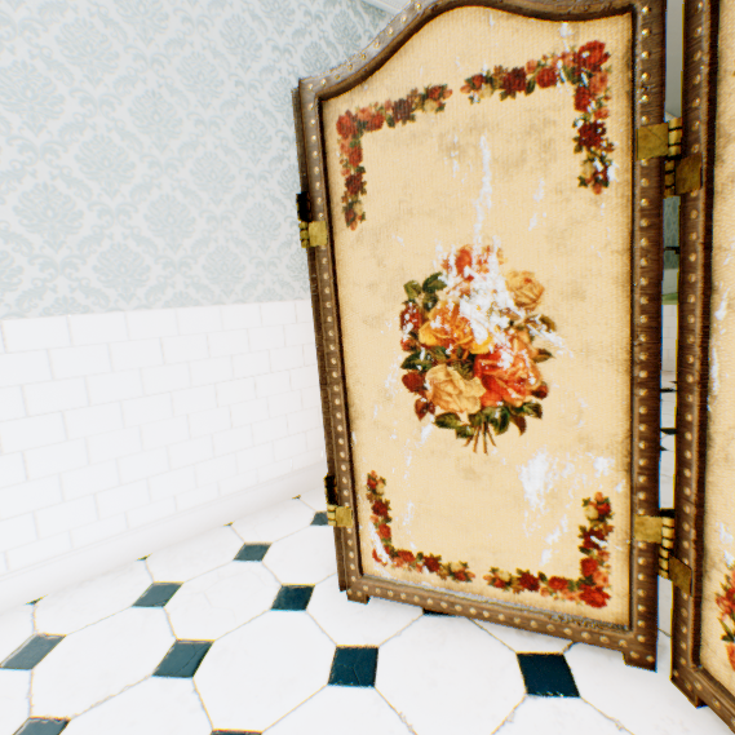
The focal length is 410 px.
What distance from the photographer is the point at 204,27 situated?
1.97 metres

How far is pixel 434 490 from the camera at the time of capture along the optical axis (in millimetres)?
1429

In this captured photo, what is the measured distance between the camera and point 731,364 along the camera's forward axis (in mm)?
940

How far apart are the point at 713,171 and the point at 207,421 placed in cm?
216

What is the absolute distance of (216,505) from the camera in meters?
2.22

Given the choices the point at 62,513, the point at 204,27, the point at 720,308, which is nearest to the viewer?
the point at 720,308

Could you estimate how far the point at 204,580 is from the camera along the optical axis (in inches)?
71.4

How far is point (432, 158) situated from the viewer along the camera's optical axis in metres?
1.22

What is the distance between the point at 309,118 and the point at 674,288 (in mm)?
6948

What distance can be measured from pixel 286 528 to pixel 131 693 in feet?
3.02

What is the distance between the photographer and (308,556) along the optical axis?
75.9 inches

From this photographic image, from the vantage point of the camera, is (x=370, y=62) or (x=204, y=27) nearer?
(x=370, y=62)

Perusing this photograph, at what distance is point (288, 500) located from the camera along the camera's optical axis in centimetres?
247

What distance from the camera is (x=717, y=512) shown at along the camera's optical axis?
1024 millimetres

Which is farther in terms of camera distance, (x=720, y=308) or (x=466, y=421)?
(x=466, y=421)

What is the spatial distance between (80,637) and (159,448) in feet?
2.50

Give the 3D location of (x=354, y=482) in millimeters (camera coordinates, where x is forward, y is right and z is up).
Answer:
(1542, -48, -421)

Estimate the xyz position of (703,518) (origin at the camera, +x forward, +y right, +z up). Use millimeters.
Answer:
(1065, 850, -381)

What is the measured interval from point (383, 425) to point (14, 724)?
1.39m

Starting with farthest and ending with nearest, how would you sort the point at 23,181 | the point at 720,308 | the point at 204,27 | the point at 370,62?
the point at 204,27 → the point at 23,181 → the point at 370,62 → the point at 720,308

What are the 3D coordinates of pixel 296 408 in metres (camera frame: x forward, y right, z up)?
(2.47, -0.42, -0.24)

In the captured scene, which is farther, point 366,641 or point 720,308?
point 366,641

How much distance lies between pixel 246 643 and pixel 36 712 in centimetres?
61
